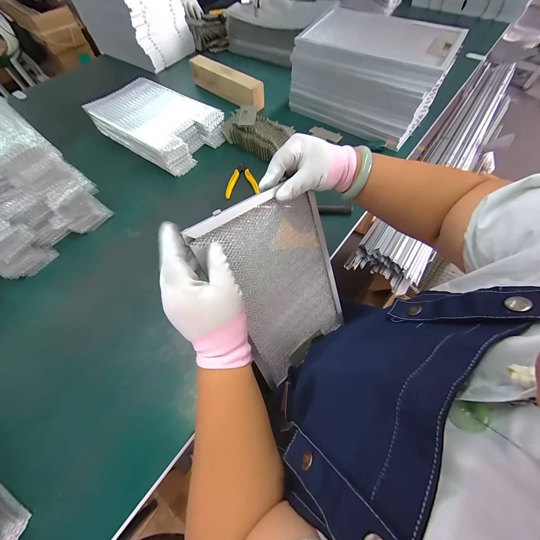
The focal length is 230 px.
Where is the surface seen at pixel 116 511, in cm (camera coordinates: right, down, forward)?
(-20.0, 31.5, 30.6)

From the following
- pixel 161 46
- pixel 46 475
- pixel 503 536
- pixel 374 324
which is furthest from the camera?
pixel 161 46

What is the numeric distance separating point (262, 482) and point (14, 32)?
2.537 m

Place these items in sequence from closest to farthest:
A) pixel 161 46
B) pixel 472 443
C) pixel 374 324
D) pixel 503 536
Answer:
pixel 503 536 → pixel 472 443 → pixel 374 324 → pixel 161 46

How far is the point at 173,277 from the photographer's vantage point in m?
0.220

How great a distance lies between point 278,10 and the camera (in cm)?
81.1

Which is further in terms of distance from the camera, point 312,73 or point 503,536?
point 312,73

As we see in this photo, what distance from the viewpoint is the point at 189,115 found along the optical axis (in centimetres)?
59.6

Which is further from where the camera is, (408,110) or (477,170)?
(477,170)

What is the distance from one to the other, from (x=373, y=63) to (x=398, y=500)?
69.4cm

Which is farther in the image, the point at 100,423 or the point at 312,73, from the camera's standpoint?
the point at 312,73

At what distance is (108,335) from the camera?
0.444 metres

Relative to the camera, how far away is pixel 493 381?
0.164m

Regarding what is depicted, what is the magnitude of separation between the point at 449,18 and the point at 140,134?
140.6 centimetres

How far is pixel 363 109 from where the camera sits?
0.576m

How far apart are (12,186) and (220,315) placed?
46.7cm

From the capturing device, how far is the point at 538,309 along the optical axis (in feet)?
0.545

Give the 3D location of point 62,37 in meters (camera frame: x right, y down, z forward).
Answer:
(-1.340, -1.504, 1.512)

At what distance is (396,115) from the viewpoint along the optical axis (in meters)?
0.540

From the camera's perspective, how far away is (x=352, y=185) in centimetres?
33.1

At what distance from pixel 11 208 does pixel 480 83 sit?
141.2cm

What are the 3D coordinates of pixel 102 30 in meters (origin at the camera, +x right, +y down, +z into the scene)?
(-0.585, -0.836, 0.815)

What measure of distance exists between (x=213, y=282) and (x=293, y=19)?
109.0 centimetres
